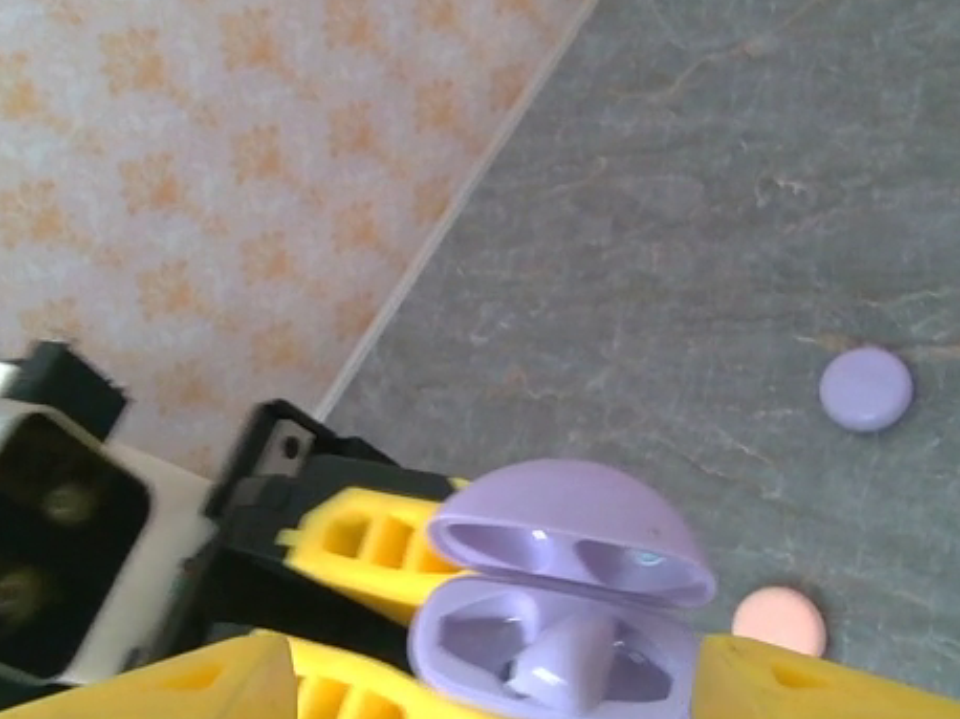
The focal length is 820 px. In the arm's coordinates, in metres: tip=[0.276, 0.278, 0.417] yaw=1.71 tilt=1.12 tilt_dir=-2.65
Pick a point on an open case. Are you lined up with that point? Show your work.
Open case: at (569, 648)
Going straight down, the gripper lands at: (663, 717)
Error right in the picture ≈ -0.009 m
Error up in the picture ≈ 0.009 m
Picture right, in the arm's axes = (cos(yaw), sin(yaw)) = (cos(1.71), sin(1.71)) = (-0.139, 0.990)
Picture up, in the arm's axes = (-sin(yaw), cos(yaw)) = (-0.990, -0.139)
Move = error right * picture right + error up * picture up = -0.009 * (-0.139, 0.990) + 0.009 * (-0.990, -0.139) = (-0.008, -0.010) m
New position = tip + move = (0.276, 0.278) + (-0.008, -0.010) = (0.268, 0.268) m
Length of the move = sqrt((-0.008)^2 + (-0.010)^2) = 0.013 m
Lined up (within 0.02 m)? 0.013 < 0.02, so yes
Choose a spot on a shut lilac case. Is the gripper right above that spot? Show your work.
Shut lilac case: at (866, 390)
Going straight down, the gripper lands at: (663, 717)
Error right in the picture ≈ -0.002 m
Error up in the picture ≈ 0.208 m
Picture right, in the arm's axes = (cos(yaw), sin(yaw)) = (cos(1.71), sin(1.71)) = (-0.139, 0.990)
Picture up, in the arm's axes = (-sin(yaw), cos(yaw)) = (-0.990, -0.139)
Move = error right * picture right + error up * picture up = -0.002 * (-0.139, 0.990) + 0.208 * (-0.990, -0.139) = (-0.206, -0.031) m
New position = tip + move = (0.276, 0.278) + (-0.206, -0.031) = (0.070, 0.247) m
Length of the move = sqrt((-0.206)^2 + (-0.031)^2) = 0.208 m
Lined up (within 0.02 m)? 0.208 >= 0.02, so no
